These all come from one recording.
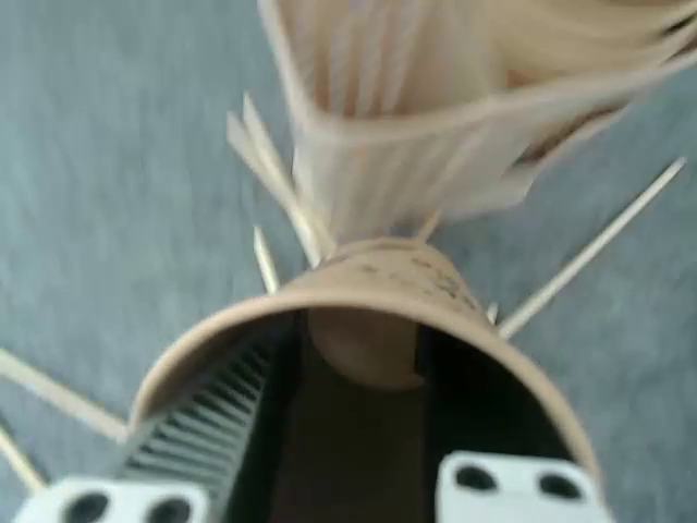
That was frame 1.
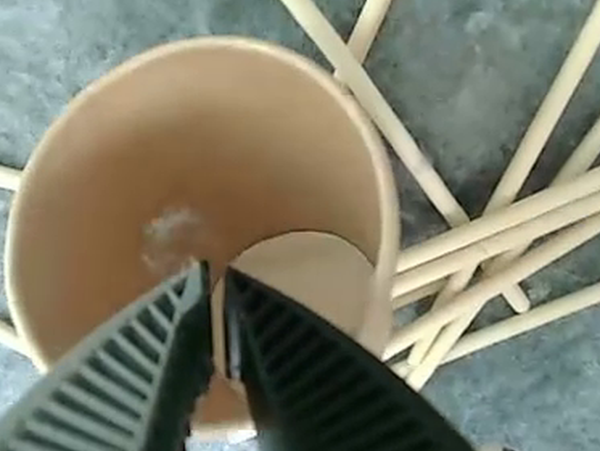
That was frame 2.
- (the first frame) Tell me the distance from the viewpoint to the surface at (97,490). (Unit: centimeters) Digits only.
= 7.4
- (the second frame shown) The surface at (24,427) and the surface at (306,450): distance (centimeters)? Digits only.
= 3.6
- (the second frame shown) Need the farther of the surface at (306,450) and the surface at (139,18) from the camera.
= surface at (139,18)
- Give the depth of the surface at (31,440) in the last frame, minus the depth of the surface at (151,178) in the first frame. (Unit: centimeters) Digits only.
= -17.0
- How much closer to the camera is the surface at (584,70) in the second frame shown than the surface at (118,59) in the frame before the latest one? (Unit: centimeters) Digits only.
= 8.2
